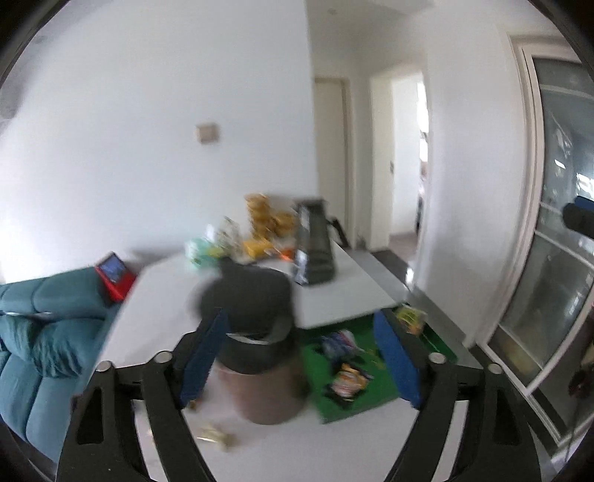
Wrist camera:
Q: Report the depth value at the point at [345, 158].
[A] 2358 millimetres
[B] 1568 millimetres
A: [A]
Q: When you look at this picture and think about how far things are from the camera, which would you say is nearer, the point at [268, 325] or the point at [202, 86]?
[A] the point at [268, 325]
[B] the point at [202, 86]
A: [A]
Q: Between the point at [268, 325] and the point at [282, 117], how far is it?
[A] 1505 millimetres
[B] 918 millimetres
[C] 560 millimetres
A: [B]
